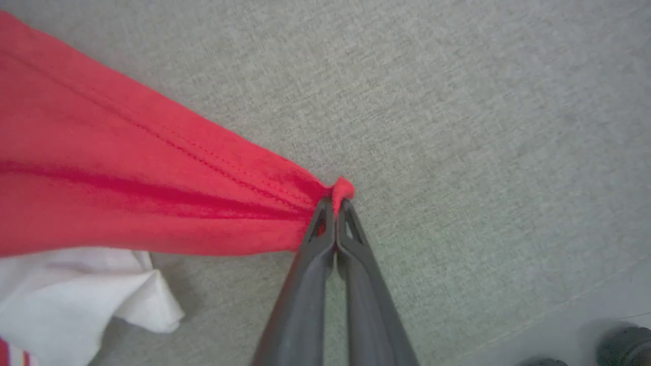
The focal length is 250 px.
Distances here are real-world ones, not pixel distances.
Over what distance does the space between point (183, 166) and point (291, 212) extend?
0.060 meters

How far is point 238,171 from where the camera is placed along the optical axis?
11.9 centimetres

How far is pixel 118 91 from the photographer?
0.384ft

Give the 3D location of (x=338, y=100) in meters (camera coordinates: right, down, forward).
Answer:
(0.007, -0.041, 0.128)

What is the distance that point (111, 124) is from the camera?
0.407ft

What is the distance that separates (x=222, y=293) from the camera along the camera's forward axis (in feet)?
0.414

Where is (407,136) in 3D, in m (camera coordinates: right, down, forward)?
(0.040, -0.022, 0.121)

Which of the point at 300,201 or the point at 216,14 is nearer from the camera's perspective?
the point at 300,201

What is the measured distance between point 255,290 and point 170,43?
0.456 ft

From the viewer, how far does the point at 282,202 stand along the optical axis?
4.53 inches

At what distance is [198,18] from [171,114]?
5.8 cm

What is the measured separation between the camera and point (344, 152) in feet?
0.415

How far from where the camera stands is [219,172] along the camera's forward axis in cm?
12.2

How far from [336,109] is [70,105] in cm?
13.1

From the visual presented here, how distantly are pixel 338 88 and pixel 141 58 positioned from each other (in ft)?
0.372

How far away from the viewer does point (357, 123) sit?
0.416 feet

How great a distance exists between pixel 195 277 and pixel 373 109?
0.124 m

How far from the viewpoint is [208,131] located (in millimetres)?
122

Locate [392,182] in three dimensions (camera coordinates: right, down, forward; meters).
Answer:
(0.033, 0.000, 0.122)
